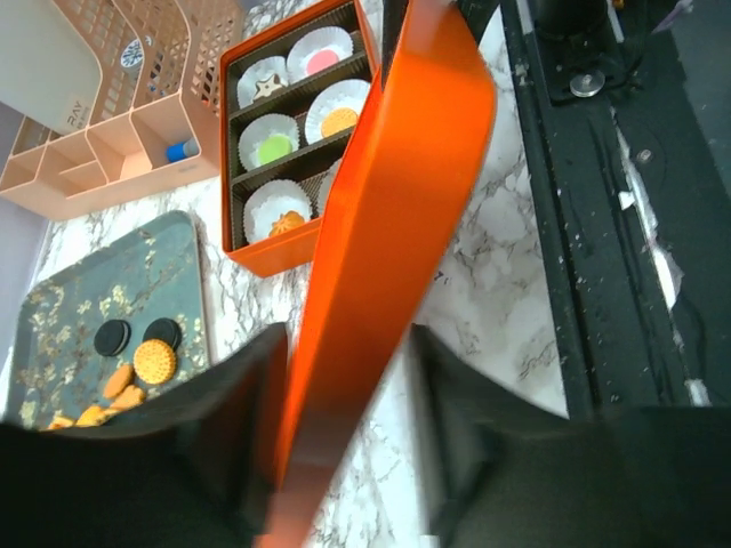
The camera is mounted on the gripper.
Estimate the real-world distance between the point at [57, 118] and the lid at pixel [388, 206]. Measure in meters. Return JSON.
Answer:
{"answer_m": 0.733}
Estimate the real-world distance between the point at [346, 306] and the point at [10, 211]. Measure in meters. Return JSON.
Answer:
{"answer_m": 0.800}
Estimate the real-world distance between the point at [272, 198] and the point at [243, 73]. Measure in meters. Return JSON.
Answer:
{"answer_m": 0.220}
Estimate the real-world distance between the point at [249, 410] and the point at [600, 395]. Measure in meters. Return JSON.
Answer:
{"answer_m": 0.320}
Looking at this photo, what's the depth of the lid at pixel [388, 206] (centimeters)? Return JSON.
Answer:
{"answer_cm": 6.6}
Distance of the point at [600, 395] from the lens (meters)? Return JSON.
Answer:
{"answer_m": 0.337}
